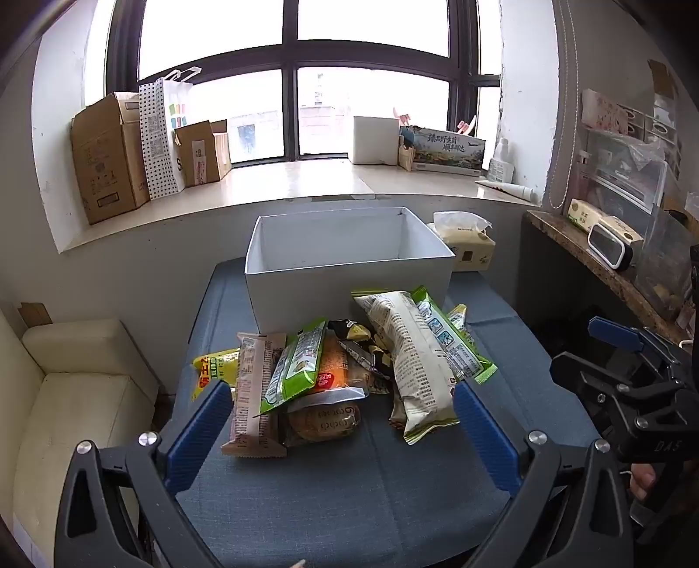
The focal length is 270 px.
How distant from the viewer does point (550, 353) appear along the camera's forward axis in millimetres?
932

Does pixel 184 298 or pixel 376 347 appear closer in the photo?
pixel 376 347

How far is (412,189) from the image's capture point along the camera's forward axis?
605 mm

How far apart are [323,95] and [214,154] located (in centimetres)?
49.9

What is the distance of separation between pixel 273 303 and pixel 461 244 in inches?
15.00

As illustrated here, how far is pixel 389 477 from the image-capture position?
0.235m

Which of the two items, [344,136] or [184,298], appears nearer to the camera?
[184,298]

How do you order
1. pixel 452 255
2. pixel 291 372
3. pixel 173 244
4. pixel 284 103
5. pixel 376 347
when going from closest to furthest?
pixel 291 372 < pixel 376 347 < pixel 452 255 < pixel 173 244 < pixel 284 103

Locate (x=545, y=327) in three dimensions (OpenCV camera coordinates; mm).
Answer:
(947, 116, 1002)

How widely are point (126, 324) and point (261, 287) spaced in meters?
0.639

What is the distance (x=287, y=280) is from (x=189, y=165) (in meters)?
0.686

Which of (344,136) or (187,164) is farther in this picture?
(344,136)

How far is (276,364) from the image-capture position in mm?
328

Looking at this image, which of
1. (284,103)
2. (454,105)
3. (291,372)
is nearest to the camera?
(291,372)

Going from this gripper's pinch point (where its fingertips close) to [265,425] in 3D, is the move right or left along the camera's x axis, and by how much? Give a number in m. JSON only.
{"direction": "left", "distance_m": 0.084}

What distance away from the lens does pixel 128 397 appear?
577 mm

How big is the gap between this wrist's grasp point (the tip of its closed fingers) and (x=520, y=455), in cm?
9.1

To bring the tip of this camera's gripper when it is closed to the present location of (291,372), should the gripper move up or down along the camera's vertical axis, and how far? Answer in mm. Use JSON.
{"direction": "down", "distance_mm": 38}

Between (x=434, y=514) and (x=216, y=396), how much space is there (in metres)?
0.249

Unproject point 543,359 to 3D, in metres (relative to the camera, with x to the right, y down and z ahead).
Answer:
(0.327, 0.094, 0.347)

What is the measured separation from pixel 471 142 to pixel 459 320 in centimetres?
81.4

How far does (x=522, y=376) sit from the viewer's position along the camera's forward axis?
1.070ft

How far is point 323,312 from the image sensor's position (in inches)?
14.72

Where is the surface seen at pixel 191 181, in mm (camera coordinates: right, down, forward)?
(-503, -396, 708)

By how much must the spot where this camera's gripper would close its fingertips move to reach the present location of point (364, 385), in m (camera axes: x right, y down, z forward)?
(0.022, 0.055, 0.152)

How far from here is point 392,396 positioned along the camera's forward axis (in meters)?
0.317

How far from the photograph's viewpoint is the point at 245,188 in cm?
62.7
